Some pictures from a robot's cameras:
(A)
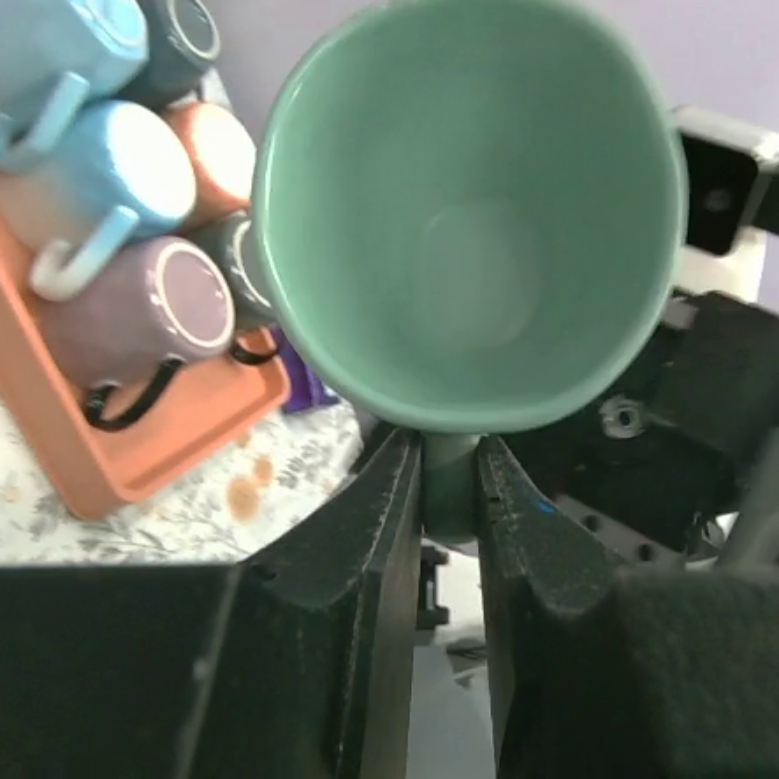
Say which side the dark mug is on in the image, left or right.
left

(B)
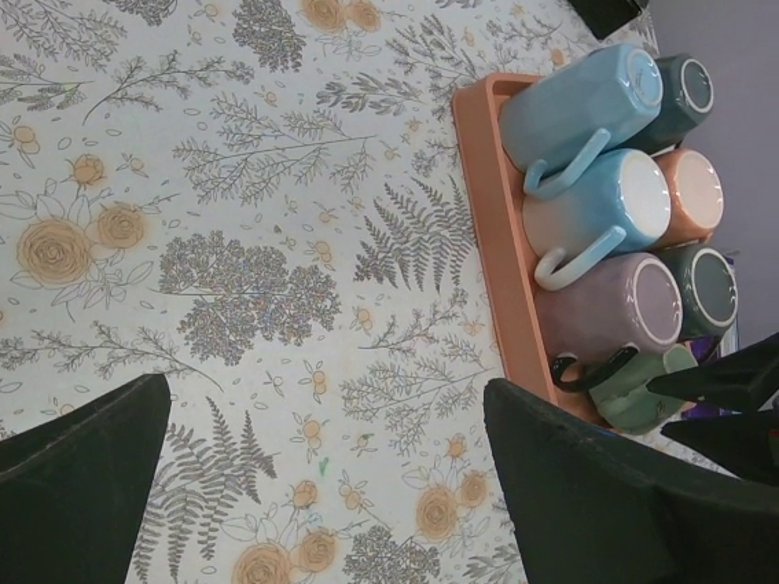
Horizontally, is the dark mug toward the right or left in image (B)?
right

